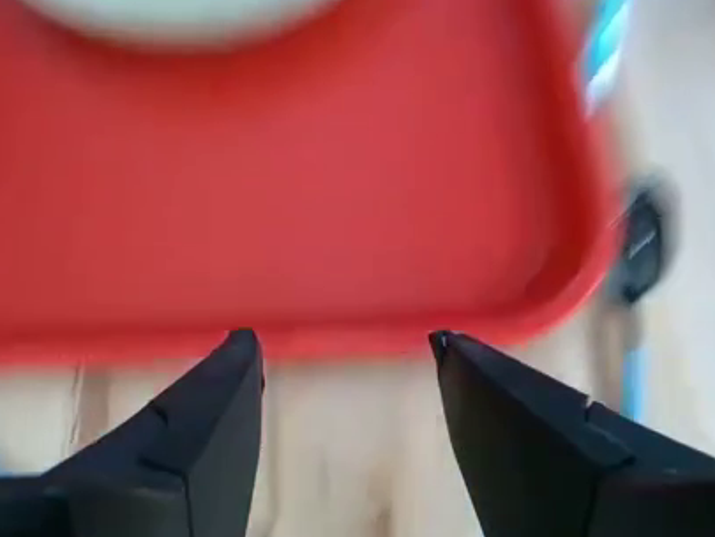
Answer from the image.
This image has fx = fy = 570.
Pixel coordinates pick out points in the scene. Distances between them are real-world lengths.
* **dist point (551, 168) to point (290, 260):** 131 mm
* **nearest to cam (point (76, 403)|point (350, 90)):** point (76, 403)
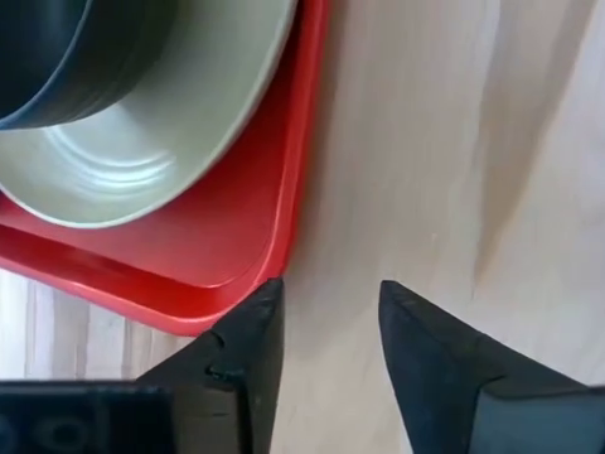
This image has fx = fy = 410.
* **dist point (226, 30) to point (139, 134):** 72 mm
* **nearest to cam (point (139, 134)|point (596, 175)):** point (596, 175)
